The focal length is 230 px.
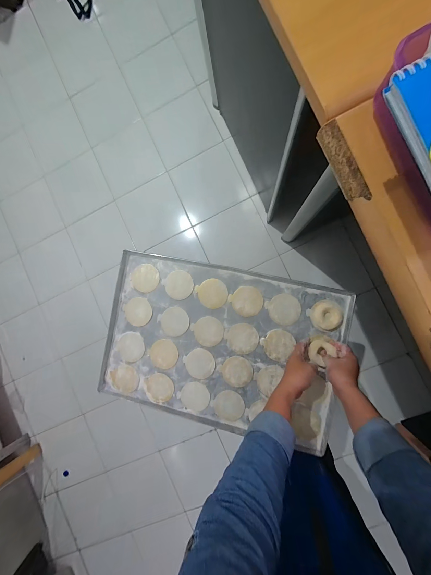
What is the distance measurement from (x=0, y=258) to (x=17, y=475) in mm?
1099

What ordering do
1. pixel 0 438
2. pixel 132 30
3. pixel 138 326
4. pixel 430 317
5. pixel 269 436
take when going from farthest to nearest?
pixel 132 30, pixel 0 438, pixel 138 326, pixel 269 436, pixel 430 317

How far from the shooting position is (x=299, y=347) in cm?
50.4

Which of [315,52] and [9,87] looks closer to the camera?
[315,52]

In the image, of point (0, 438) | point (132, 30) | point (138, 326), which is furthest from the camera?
point (132, 30)

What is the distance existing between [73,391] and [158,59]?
1.70 metres

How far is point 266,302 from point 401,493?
38.5 centimetres

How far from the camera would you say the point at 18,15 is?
1.26 metres

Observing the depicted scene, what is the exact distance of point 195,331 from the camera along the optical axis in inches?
23.85

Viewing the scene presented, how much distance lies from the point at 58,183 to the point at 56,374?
1.02 meters

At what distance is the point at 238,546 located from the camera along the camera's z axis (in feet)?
0.82

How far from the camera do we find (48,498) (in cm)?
110.3

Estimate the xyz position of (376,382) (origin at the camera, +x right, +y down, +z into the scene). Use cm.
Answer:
(68.6, 40.4, 97.8)

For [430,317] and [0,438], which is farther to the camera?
[0,438]

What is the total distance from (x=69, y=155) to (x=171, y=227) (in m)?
0.74

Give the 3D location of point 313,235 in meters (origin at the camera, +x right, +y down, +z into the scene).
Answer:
(0.394, -0.208, 0.917)

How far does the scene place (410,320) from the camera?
0.31m

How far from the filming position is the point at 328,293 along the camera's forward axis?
22.59 inches

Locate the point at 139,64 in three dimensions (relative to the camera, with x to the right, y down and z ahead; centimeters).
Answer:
(-37.5, -110.5, 113.9)

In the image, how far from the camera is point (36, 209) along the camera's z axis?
1324 millimetres

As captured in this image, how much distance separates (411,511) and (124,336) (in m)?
0.62

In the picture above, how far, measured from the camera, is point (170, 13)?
1.10 m
